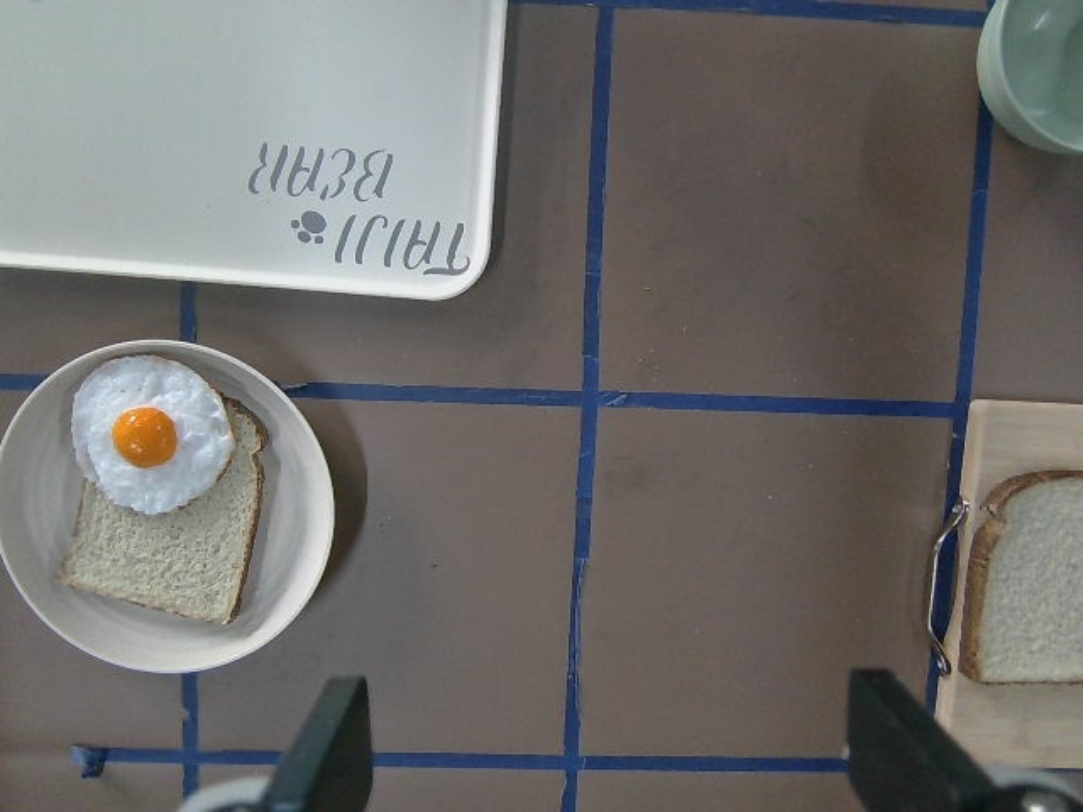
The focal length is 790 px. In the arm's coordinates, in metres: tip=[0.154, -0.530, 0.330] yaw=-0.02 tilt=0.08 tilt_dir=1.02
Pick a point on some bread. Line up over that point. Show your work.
Bread: at (1024, 567)
Going straight down, the gripper lands at: (544, 477)
Offset right in the image ≈ 0.293 m
Offset up in the image ≈ -0.061 m
Image right, in the arm's axes = (cos(yaw), sin(yaw)) = (cos(-0.02), sin(-0.02)) = (1.000, -0.020)
Image up, in the arm's axes = (-sin(yaw), cos(yaw)) = (0.020, 1.000)
Move = offset right × image right + offset up × image up = 0.293 × (1.000, -0.020) + (-0.061) × (0.020, 1.000) = (0.292, -0.067) m
Goal = tip + move = (0.154, -0.530) + (0.292, -0.067) = (0.446, -0.597) m
Length of the move = √(0.292² + (-0.067)²) = 0.300 m
Lined up before the move (within 0.02 m)? 0.300 ≥ 0.02, so no
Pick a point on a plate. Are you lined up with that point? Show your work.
Plate: at (126, 635)
Going straight down, the gripper lands at: (544, 477)
Offset right in the image ≈ -0.255 m
Offset up in the image ≈ -0.087 m
Image right, in the arm's axes = (cos(yaw), sin(yaw)) = (cos(-0.02), sin(-0.02)) = (1.000, -0.020)
Image up, in the arm's axes = (-sin(yaw), cos(yaw)) = (0.020, 1.000)
Move = offset right × image right + offset up × image up = -0.255 × (1.000, -0.020) + (-0.087) × (0.020, 1.000) = (-0.257, -0.082) m
Goal = tip + move = (0.154, -0.530) + (-0.257, -0.082) = (-0.103, -0.612) m
Length of the move = √((-0.257)² + (-0.082)²) = 0.270 m
Lined up (within 0.02 m)? 0.270 ≥ 0.02, so no
